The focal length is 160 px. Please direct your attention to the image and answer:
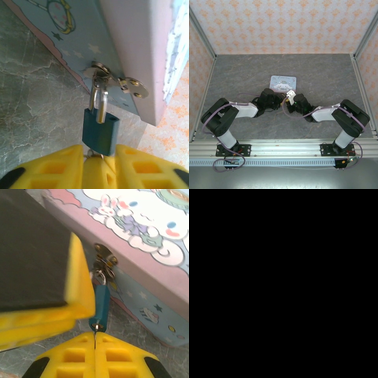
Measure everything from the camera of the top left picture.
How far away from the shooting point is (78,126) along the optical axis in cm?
17.3

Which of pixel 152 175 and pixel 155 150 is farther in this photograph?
pixel 155 150

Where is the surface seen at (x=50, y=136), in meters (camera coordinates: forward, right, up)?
(0.138, -0.039, -0.038)

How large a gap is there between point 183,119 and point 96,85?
2.196 feet

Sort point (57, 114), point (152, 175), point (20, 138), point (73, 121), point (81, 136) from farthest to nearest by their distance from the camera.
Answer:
point (81, 136), point (73, 121), point (57, 114), point (20, 138), point (152, 175)

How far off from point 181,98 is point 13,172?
72.8cm

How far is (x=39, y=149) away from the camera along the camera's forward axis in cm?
13.1

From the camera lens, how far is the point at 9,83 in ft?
0.300

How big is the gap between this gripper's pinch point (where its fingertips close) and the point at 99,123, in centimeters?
1.9

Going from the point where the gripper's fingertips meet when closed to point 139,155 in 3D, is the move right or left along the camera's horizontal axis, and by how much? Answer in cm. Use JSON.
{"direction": "right", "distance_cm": 1.9}

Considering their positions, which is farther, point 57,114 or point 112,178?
point 57,114

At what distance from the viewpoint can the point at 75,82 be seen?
0.466 feet

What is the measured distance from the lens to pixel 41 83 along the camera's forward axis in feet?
0.360

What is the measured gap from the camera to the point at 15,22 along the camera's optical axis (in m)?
0.082

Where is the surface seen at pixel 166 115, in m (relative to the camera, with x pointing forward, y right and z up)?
(0.663, 0.313, -0.093)

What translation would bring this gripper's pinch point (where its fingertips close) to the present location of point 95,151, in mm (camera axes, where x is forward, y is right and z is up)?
(6, -2, -2)

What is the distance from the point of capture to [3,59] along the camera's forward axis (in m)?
0.084

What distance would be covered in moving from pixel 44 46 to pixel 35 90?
31 millimetres

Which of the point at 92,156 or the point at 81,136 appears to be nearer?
the point at 92,156

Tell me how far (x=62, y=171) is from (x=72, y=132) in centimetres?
9.6

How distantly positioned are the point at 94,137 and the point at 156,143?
0.630m

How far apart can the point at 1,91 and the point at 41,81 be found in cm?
2.7

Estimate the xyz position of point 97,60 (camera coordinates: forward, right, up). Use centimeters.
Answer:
(7.5, 0.1, 1.6)

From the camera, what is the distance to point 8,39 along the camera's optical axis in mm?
82

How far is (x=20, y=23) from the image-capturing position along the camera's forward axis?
0.277 feet

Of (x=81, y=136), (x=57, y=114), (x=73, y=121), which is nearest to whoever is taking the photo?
(x=57, y=114)

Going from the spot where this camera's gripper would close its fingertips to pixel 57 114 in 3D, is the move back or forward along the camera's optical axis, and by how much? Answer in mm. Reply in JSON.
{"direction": "forward", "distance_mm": 43}
